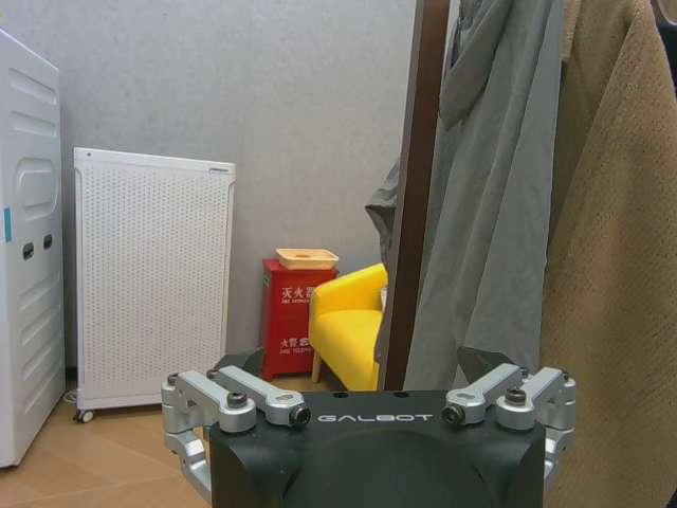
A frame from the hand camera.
From this vantage point, how far off is point 295,173? Answer in a sentence.
The camera is separated from point 295,173 by 2.09 m.
Depth ordering question: point 93,79 in front of point 348,185 relative to the camera? Yes or no?
Yes
Find the depth of point 174,50. Answer in a sentence.
The distance between the lens and point 174,50 is 1.78 m.
Next: point 8,163 or point 179,36, which is closer to the camera? Answer in a sentence.
Of point 8,163 and point 179,36, the lower depth value goes to point 8,163.
Guess how far point 148,179 is from the lens. Answer in a sentence.
The range from the camera to point 148,179 is 1.40 m.
How far from point 174,50 is point 348,185? Answer in a sentence.
Point 348,185 and point 174,50 sit about 1.01 m from each other.
